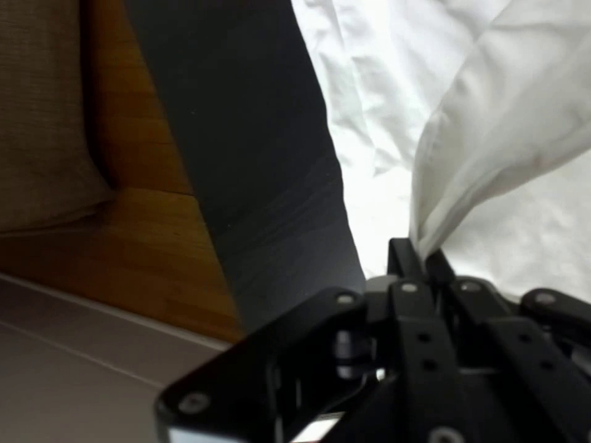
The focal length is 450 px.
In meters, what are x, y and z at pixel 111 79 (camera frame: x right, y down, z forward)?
(-0.403, -0.315, 1.031)

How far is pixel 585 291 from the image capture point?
0.746 ft

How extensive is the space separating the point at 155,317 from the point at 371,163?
3.228ft

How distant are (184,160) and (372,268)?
0.177m

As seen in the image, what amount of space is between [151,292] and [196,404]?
1094 millimetres

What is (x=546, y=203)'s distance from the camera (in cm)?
22.9

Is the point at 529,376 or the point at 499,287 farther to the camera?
the point at 499,287

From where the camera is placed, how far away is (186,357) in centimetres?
97.5

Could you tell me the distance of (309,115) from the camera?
11.97 inches

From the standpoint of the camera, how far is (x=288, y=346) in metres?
0.101

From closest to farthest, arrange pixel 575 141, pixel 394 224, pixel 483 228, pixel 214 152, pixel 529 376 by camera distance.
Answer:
pixel 529 376 → pixel 575 141 → pixel 483 228 → pixel 394 224 → pixel 214 152

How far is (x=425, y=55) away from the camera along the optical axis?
0.808ft

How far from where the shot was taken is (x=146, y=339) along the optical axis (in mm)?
1051

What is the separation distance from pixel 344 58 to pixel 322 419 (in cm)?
21.9

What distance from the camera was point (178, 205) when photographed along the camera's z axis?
101.8cm

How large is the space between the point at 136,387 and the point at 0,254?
0.835m

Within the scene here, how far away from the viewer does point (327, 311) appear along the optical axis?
0.114 metres

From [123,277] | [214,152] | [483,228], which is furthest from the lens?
[123,277]

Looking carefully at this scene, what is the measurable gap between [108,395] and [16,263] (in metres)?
0.750

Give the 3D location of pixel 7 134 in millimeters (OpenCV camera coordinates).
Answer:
(-539, -164, 895)

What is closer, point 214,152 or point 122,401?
point 214,152

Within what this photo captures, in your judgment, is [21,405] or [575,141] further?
[21,405]

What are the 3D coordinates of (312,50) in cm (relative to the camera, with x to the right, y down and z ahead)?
(1.1, -10.8, 28.6)
